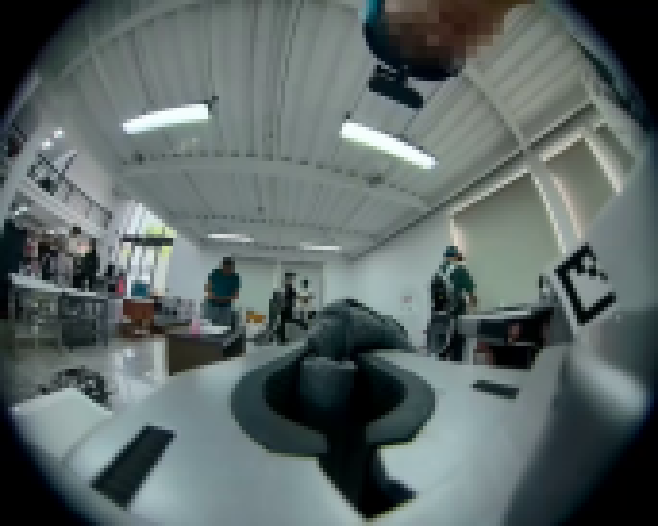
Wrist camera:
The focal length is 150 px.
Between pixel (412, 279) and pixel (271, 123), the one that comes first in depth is pixel (271, 123).
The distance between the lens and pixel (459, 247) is 2.28 m.
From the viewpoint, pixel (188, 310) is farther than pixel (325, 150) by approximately 2.26 m.
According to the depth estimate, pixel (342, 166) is 2.09 m from the camera.
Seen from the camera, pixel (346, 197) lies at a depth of 2.83 m.
